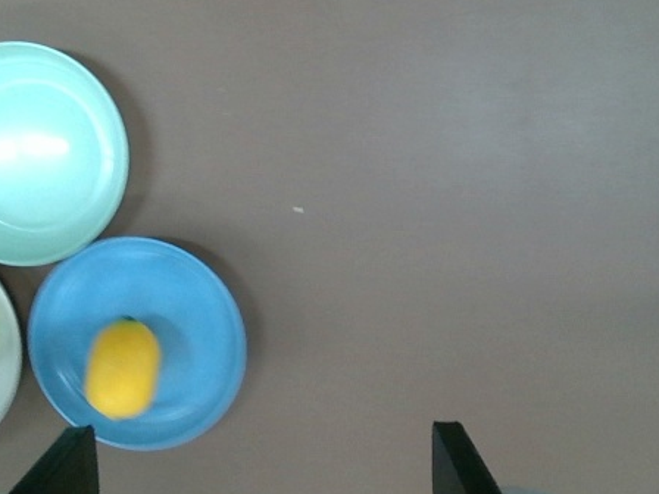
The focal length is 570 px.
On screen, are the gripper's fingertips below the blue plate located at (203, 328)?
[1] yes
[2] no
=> 1
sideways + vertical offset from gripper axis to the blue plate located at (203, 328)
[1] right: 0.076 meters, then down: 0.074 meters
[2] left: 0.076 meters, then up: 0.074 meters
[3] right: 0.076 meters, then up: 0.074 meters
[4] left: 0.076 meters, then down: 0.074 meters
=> 4
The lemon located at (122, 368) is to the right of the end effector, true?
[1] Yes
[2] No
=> 2
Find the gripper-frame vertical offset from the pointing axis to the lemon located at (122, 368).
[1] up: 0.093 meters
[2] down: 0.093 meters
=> 2
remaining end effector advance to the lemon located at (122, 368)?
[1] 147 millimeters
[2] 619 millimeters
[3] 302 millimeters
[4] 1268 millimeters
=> 3
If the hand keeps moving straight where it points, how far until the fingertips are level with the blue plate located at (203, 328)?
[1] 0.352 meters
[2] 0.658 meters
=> 1
